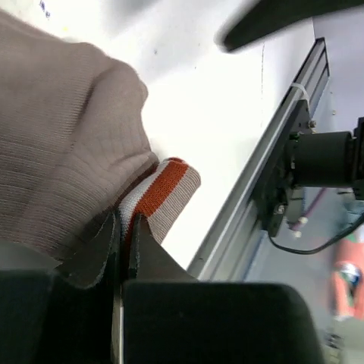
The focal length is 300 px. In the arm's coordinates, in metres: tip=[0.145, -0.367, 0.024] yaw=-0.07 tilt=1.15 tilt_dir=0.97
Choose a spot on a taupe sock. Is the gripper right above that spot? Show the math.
Taupe sock: at (14, 137)
Spot straight below the gripper: (110, 217)
Gap right in the image ~ -0.055 m
Gap up in the image ~ 0.034 m
Image right, in the arm's axes = (cos(yaw), sin(yaw)) = (cos(-0.07), sin(-0.07)) = (0.998, -0.070)
Image up, in the arm's axes = (-sin(yaw), cos(yaw)) = (0.070, 0.998)
Move = gap right * image right + gap up * image up = -0.055 * (0.998, -0.070) + 0.034 * (0.070, 0.998) = (-0.053, 0.038) m
Goal = tip + move = (0.145, -0.367) + (-0.053, 0.038) = (0.092, -0.329) m
Distance to move = sqrt((-0.053)**2 + 0.038**2) = 0.065 m
Lined up (within 0.02 m)? 0.065 >= 0.02, so no
